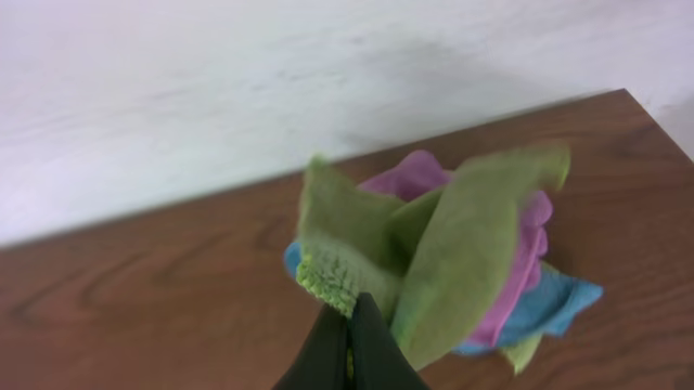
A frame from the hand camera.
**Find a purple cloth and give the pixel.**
column 418, row 172

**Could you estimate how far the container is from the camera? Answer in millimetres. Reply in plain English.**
I can't tell, because I don't see any container.

